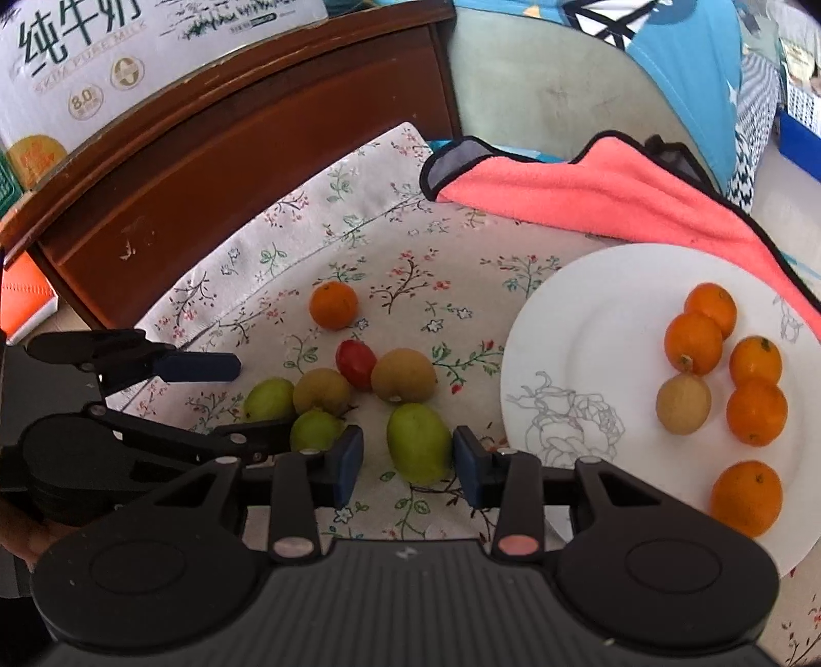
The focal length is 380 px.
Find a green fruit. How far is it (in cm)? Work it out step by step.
Pixel: (420, 445)
Edge pixels: (415, 403), (424, 484)
Apparent span = √((424 − 415)² + (484 − 403)²) = 81 px
Real span ≈ 3.4 cm
Distance = focal length × real span / apparent span = 380 × 3.4 / 81 = 16.0 cm
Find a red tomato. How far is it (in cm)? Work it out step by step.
Pixel: (354, 357)
Edge pixels: (350, 384), (359, 340)
Apparent span = √((359 − 350)² + (384 − 340)²) = 45 px
Real span ≈ 2.4 cm
Distance = focal length × real span / apparent span = 380 × 2.4 / 45 = 20.3 cm
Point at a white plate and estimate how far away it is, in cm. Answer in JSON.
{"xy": [585, 367], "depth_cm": 17.1}
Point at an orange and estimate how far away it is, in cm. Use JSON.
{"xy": [694, 341], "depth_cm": 13.7}
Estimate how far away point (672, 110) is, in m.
0.206
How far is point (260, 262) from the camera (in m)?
0.298
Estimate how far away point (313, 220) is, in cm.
30.7
